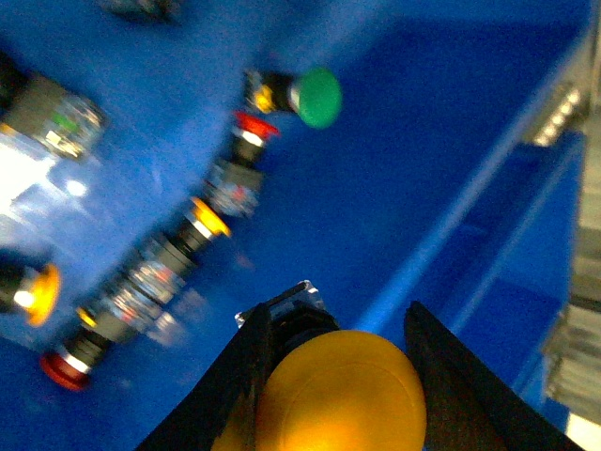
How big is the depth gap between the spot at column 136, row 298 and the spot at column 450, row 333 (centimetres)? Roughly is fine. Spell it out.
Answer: nineteen centimetres
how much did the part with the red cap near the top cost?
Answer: Can't tell its cost from a photo.
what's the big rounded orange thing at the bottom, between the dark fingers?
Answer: It looks like the orange cap of a push-button held in the gripper.
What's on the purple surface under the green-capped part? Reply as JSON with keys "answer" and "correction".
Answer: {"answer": null, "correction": "The surface under the green-capped part is blue, not purple."}
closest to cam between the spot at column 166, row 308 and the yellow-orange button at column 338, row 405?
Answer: the yellow-orange button at column 338, row 405
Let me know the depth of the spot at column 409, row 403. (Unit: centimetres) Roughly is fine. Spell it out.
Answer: eight centimetres
